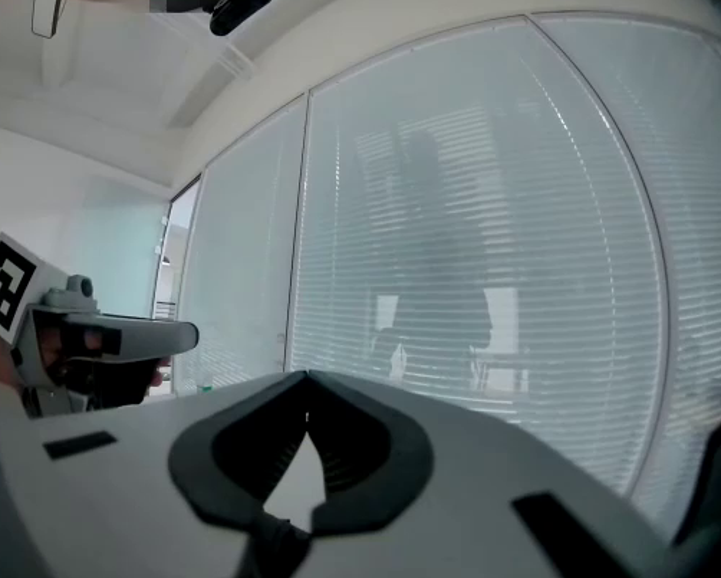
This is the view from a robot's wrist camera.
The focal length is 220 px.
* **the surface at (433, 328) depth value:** 564 millimeters.
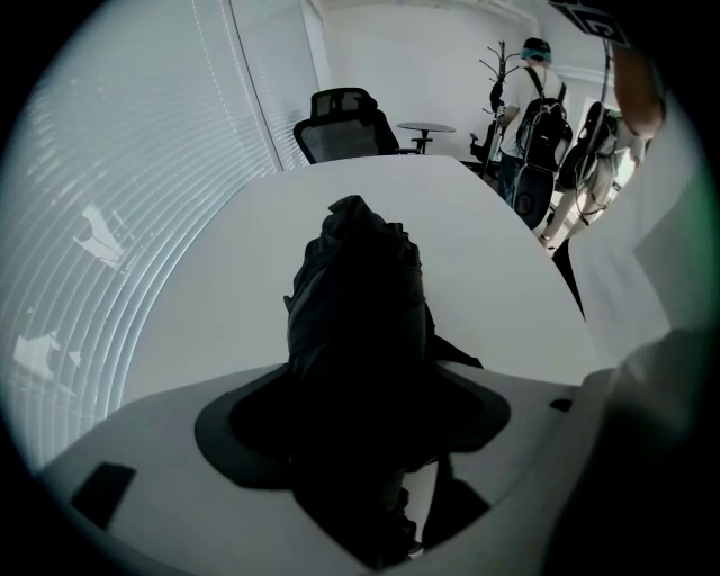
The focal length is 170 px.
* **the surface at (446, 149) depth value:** 2303 millimeters.
